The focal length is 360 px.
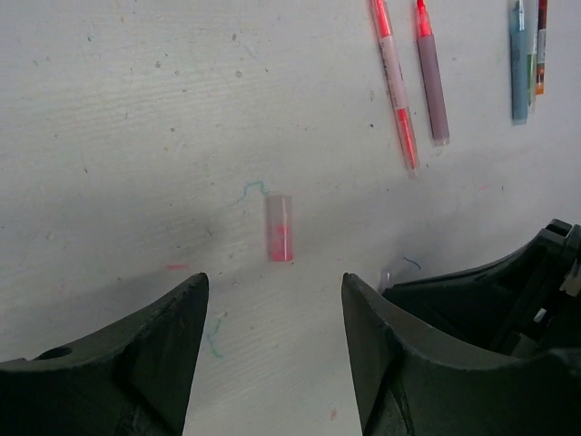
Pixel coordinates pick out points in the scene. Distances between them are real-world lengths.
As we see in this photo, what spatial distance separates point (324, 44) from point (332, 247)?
0.423 ft

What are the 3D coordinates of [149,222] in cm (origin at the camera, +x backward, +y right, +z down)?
(-17.7, -7.4, 0.1)

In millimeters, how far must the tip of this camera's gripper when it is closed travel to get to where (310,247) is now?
84

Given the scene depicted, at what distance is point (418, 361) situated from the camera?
65 mm

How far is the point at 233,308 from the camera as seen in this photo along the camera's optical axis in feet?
0.681

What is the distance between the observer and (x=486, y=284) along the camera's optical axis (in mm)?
194

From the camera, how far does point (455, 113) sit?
0.943 ft

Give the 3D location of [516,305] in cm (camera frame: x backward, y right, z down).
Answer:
(-18.0, 11.3, 4.3)

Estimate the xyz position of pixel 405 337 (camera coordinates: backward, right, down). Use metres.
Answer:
(-0.082, 0.025, 0.027)

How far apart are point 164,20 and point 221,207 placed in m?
0.096

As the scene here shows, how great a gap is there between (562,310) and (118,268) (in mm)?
214

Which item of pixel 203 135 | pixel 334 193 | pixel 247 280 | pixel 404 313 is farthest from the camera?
pixel 334 193

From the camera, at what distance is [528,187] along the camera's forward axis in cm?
36.3

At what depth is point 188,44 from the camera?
176mm

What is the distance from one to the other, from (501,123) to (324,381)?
0.275 m

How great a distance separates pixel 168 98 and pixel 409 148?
16.8 cm

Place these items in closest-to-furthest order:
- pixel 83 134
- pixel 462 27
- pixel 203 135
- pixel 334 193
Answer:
pixel 83 134 → pixel 203 135 → pixel 334 193 → pixel 462 27

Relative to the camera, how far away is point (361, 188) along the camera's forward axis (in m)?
0.247

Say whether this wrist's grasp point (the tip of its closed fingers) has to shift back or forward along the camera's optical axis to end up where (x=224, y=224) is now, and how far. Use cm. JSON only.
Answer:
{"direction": "forward", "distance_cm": 5.0}

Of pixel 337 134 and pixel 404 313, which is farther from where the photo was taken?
pixel 337 134

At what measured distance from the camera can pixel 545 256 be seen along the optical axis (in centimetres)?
17.1

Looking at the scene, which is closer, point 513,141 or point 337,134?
point 337,134

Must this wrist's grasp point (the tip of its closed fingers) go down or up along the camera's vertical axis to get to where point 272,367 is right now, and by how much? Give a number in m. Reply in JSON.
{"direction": "down", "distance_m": 0.070}

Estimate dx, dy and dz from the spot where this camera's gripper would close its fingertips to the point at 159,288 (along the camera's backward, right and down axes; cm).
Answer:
(-3.6, -6.3, 1.1)

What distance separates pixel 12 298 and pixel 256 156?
0.436ft

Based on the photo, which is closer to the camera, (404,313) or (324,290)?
(404,313)

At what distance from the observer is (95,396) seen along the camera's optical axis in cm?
6.2
